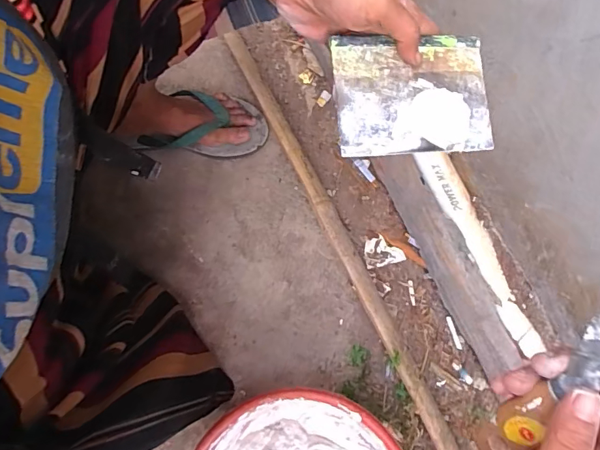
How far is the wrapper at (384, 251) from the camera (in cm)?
64.0
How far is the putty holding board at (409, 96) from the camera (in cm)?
33.1
